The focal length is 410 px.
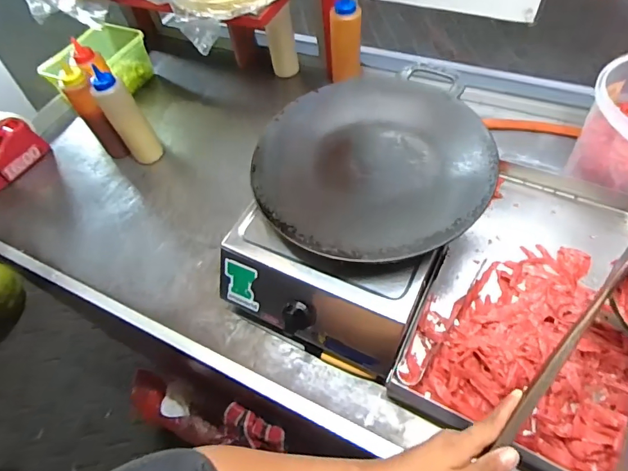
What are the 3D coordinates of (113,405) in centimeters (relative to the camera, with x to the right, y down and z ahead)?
(-79.8, 67.7, 162.9)

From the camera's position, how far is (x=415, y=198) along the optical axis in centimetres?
53.7

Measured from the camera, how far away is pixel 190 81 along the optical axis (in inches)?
42.74

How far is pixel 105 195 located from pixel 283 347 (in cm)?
49.0

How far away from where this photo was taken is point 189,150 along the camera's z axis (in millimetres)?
883

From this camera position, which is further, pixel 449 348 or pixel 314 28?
pixel 314 28

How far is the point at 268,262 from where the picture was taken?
0.558 meters

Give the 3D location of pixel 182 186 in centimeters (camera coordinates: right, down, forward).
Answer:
(-26.4, -9.9, 82.2)

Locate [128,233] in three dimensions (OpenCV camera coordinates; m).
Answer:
(-0.340, -0.004, 0.750)

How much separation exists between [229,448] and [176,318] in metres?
0.271

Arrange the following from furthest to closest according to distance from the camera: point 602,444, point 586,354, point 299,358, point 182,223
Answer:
point 182,223
point 299,358
point 586,354
point 602,444

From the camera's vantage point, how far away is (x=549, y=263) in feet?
1.930

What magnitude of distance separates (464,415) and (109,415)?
5.200ft

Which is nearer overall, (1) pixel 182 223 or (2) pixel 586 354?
(2) pixel 586 354

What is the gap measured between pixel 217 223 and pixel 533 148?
0.610 meters

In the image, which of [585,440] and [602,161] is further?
[602,161]

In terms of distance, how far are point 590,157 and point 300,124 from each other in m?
0.451

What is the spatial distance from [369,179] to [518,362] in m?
0.296

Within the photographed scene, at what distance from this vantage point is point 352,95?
2.193 feet

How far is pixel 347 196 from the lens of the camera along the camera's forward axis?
55.8 cm

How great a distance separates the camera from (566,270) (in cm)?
58.2

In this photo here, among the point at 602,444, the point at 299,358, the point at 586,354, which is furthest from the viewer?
the point at 299,358

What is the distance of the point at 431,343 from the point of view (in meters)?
0.543
